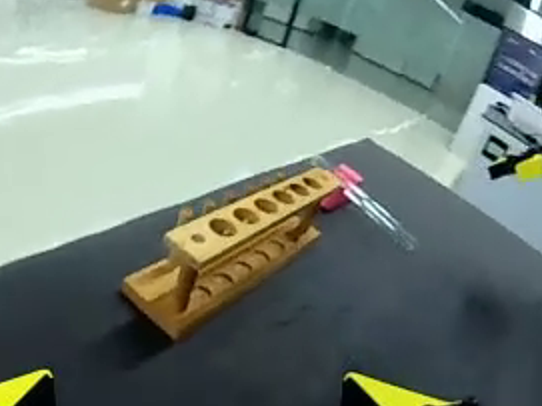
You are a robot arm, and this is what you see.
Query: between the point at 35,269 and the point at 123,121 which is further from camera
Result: The point at 123,121 is further away.
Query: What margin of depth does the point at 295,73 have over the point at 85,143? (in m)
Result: The point at 295,73 is farther by 2.83m.
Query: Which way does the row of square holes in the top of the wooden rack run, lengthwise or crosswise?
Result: Lengthwise, but the holes are round.
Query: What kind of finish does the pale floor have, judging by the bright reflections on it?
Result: Glossy
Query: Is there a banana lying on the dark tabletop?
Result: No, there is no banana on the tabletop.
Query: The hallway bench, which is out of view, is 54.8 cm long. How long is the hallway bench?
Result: The hallway bench is 54.8 cm long.
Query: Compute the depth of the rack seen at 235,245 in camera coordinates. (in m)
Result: I'd say 0.31m.
